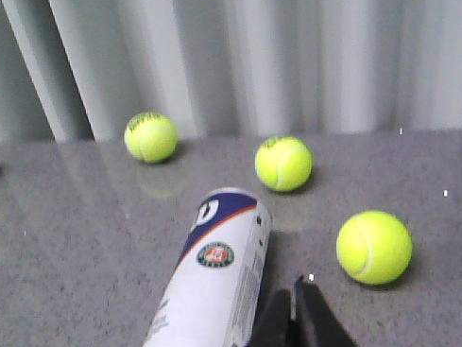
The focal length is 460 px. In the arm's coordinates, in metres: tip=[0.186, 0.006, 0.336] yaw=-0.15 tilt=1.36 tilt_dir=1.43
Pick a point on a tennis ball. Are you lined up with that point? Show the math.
Tennis ball: pixel (373, 238)
Spot straight below the gripper: below the image
Gap right in the image ≈ 0.059 m
Gap up in the image ≈ 0.228 m
Image right, in the arm's axes = (cos(yaw), sin(yaw)) = (cos(-0.15), sin(-0.15)) = (0.989, -0.149)
Image up, in the arm's axes = (-sin(yaw), cos(yaw)) = (0.149, 0.989)
Move = gap right × image right + gap up × image up = 0.059 × (0.989, -0.149) + 0.228 × (0.149, 0.989) = (0.092, 0.217) m
New position = tip + move = (0.186, 0.006) + (0.092, 0.217) = (0.278, 0.223) m
Length of the move = √(0.092² + 0.217²) = 0.236 m
Lined up (within 0.02 m)? 0.236 ≥ 0.02, so no
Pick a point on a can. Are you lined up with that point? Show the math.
Can: pixel (201, 325)
Spot straight below the gripper: below the image
Gap right in the image ≈ -0.071 m
Gap up in the image ≈ 0.136 m
Image right, in the arm's axes = (cos(yaw), sin(yaw)) = (cos(-0.15), sin(-0.15)) = (0.989, -0.149)
Image up, in the arm's axes = (-sin(yaw), cos(yaw)) = (0.149, 0.989)
Move = gap right × image right + gap up × image up = -0.071 × (0.989, -0.149) + 0.136 × (0.149, 0.989) = (-0.050, 0.145) m
New position = tip + move = (0.186, 0.006) + (-0.050, 0.145) = (0.136, 0.151) m
Length of the move = √((-0.050)² + 0.145²) = 0.153 m
Lined up (within 0.02 m)? 0.153 ≥ 0.02, so no
